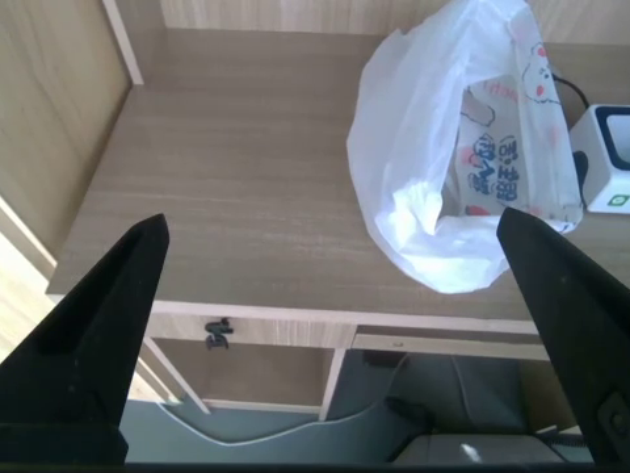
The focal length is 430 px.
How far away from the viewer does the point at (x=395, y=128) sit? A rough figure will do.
0.41 m
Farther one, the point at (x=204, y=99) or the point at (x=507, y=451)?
the point at (x=507, y=451)
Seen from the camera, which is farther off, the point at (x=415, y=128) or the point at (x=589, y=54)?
the point at (x=589, y=54)
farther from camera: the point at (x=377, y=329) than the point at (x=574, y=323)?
yes
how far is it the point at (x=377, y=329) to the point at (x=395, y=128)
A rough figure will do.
0.23 m
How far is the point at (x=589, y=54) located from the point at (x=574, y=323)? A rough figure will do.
0.77 m
